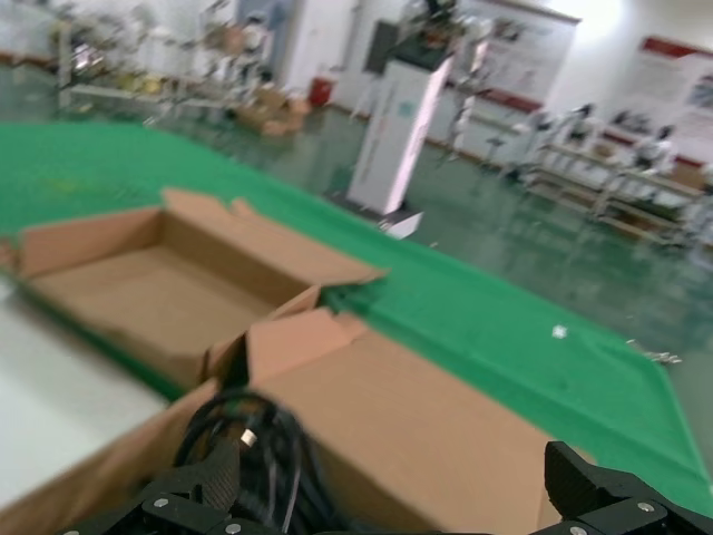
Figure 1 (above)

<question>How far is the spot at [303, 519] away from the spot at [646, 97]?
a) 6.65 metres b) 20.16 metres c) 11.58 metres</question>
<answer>a</answer>
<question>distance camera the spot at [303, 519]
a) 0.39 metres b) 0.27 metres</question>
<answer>b</answer>
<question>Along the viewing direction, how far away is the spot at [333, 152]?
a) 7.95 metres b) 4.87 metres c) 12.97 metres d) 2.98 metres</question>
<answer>b</answer>
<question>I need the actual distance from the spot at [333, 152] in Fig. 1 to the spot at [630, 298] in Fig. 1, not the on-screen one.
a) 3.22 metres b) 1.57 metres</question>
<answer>a</answer>
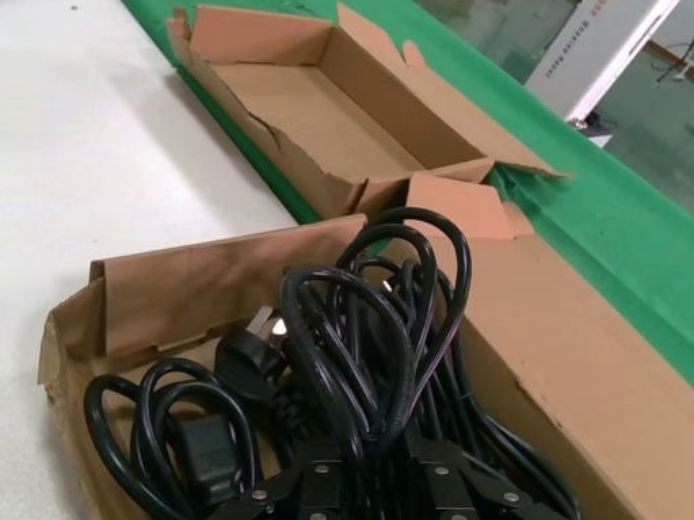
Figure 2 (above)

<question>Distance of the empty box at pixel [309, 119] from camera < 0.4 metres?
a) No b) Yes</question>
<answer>a</answer>
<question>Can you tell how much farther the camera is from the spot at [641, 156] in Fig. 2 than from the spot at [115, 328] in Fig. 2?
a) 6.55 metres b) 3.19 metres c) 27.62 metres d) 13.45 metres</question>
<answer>b</answer>
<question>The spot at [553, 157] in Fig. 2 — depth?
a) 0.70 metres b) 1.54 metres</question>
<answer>a</answer>
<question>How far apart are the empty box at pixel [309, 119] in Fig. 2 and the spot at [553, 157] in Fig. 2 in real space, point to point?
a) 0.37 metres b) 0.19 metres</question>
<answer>a</answer>
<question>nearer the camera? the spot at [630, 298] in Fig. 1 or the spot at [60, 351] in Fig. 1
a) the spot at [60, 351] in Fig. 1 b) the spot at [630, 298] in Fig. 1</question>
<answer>a</answer>
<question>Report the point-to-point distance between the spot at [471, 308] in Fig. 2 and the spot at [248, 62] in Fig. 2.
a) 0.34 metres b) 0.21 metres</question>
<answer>a</answer>
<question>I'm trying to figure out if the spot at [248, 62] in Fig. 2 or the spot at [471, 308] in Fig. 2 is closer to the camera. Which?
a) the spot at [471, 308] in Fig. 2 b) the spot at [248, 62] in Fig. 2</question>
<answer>a</answer>
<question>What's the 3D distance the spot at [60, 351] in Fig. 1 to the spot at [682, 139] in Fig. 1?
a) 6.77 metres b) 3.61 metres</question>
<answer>a</answer>
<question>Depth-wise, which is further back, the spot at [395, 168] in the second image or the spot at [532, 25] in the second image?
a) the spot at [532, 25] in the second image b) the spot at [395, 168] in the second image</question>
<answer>a</answer>
